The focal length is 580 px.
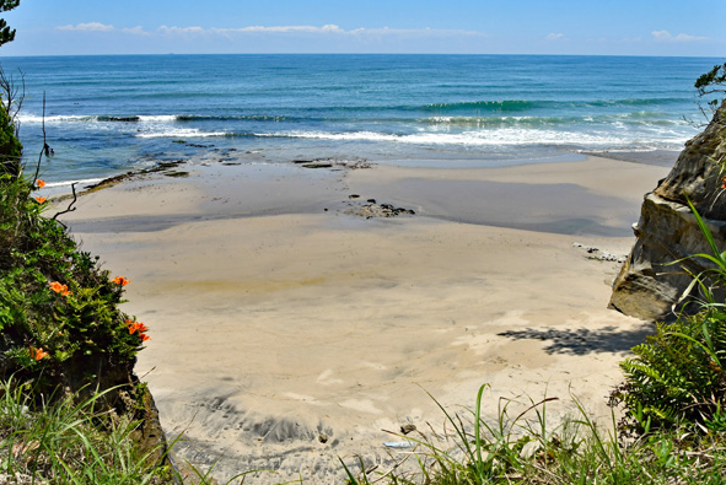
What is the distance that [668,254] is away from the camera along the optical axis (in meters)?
6.84

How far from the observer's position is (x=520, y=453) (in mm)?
2667

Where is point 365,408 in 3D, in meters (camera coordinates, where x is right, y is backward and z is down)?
(0.02, -5.24, 1.49)

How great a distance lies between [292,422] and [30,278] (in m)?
2.35

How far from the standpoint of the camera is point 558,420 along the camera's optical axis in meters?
4.69

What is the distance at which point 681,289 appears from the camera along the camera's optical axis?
6694mm

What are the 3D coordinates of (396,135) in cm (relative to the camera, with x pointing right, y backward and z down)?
(158, -2765, -507)

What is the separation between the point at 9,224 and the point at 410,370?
3876mm

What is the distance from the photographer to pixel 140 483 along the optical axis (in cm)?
249

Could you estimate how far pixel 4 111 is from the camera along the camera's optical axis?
177 inches

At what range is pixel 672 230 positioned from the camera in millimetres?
6764

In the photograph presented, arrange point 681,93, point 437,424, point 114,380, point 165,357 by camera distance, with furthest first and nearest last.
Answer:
point 681,93, point 165,357, point 437,424, point 114,380

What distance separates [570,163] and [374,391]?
55.3ft

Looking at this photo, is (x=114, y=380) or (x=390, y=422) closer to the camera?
(x=114, y=380)

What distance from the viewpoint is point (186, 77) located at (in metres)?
66.1

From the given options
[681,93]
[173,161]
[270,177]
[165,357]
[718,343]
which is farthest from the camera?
[681,93]

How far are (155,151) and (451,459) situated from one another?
23006mm

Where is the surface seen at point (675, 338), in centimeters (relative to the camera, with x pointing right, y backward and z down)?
(184, -342, 57)

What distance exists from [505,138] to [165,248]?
1976 cm

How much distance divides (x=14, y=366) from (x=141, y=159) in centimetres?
2018

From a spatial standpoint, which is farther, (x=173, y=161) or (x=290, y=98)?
(x=290, y=98)

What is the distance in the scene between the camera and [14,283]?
11.7 feet
